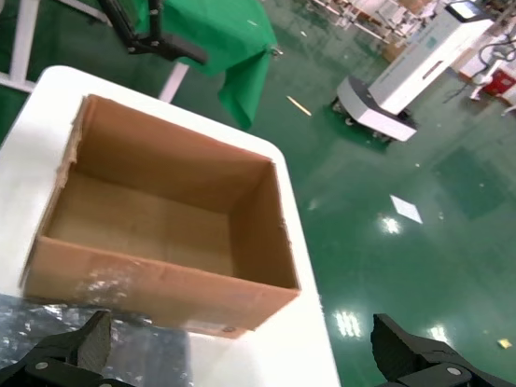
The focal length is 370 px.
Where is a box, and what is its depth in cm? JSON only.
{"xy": [162, 226], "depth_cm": 62.4}
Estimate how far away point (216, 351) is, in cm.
52.3
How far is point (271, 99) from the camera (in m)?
2.883
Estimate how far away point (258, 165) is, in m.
0.615
